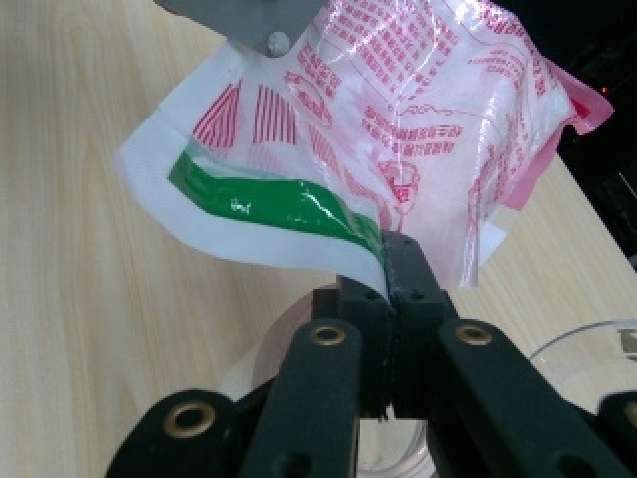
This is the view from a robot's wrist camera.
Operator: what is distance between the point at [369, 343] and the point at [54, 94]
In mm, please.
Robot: Approx. 277mm.
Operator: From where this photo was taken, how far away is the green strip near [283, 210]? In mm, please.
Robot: Approx. 95mm.
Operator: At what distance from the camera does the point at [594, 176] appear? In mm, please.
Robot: Approx. 1534mm.
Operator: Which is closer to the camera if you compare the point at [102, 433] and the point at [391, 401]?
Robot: The point at [391, 401].
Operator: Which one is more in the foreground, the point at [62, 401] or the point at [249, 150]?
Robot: The point at [249, 150].
